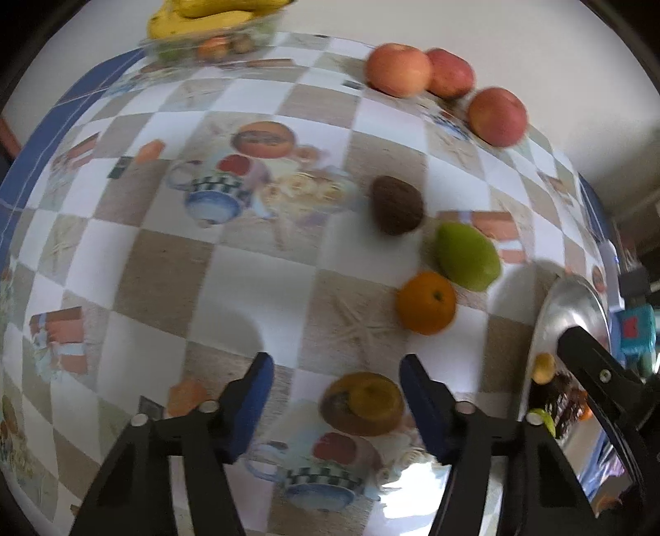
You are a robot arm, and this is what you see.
| depth at the printed tablecloth at pixel column 173, row 264 | 13.9 cm |
| the green fruit at pixel column 466, row 256 compared to the surface at column 302, row 128, nearer | the green fruit at pixel column 466, row 256 |
| how much farther the surface at column 439, row 146 is than the dark brown fruit at pixel column 396, row 204 | 5.2 cm |
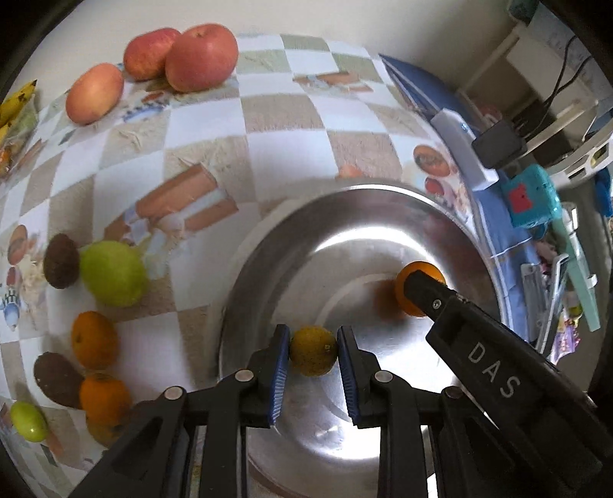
| depth at the small yellow-green citrus at pixel column 313, row 356 | 11.2 cm |
| the surface at column 340, row 264 compared to the surface at column 372, row 361, nearer | the surface at column 372, row 361 |
| how much farther the wide steel bowl at pixel column 345, row 199 is than the green pear at pixel column 112, row 273 | 5.0 cm |
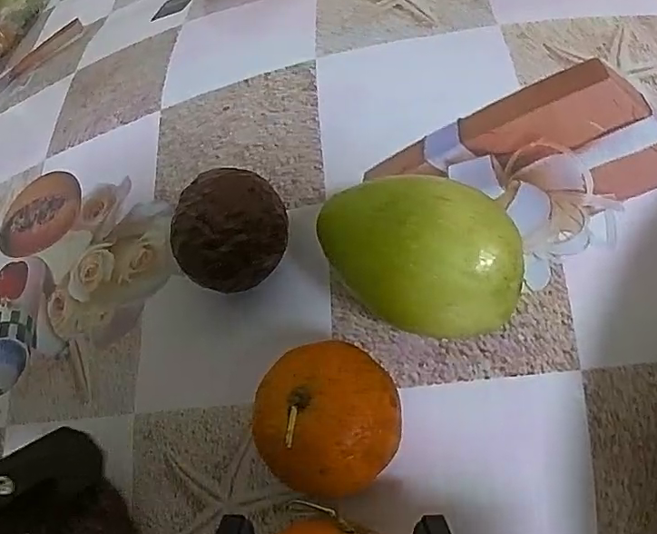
| depth at the green pear-shaped fruit at pixel column 422, row 256 | 12.3 cm |
| the bench at pixel column 513, row 438 compared to the dark brown round fruit at pixel column 229, row 231, nearer | the bench |
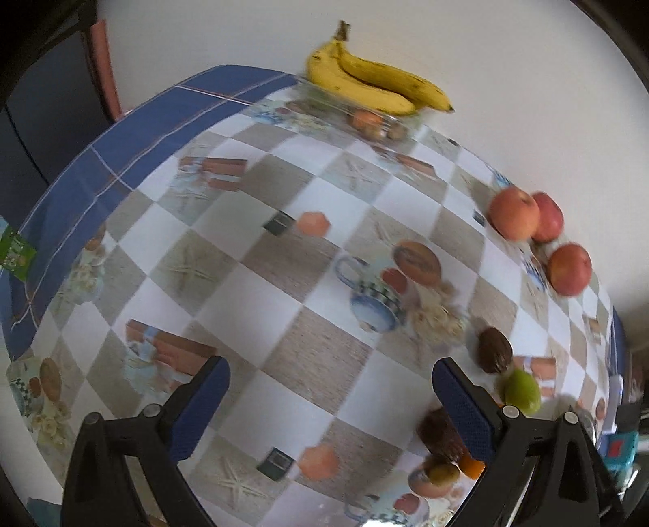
| depth at the green fruit at pixel column 523, row 391 | 16.4 cm |
| the surface at column 464, row 343 compared to the surface at column 269, row 403, nearer | the surface at column 269, row 403 |
